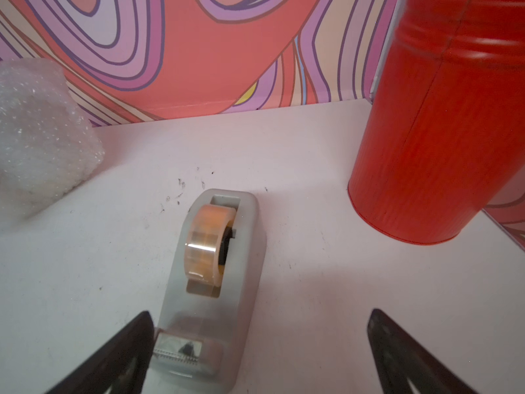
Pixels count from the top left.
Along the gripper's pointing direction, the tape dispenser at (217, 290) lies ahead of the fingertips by 3.8 centimeters.
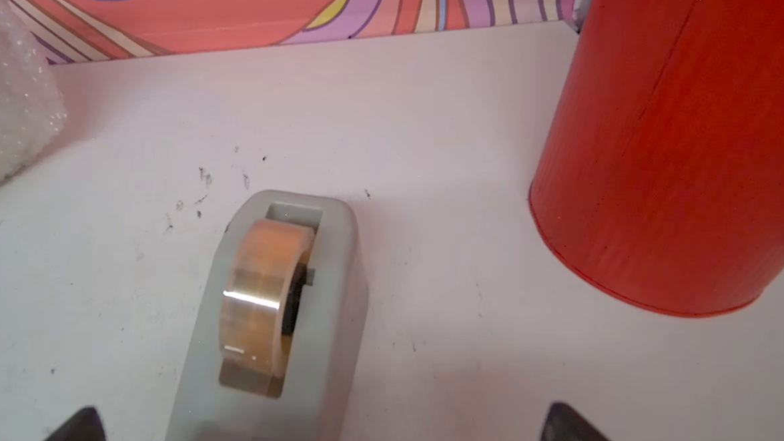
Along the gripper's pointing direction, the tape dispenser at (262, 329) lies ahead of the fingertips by 4.8 centimeters.
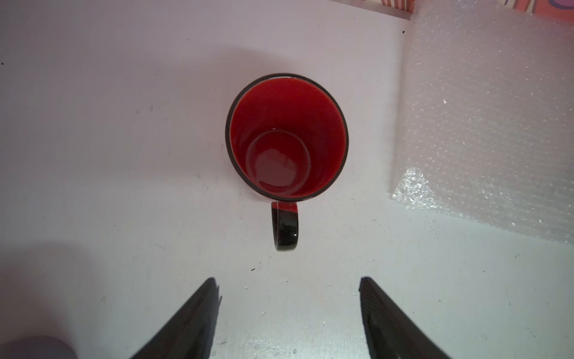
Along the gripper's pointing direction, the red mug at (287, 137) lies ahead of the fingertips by 15.8 centimeters.
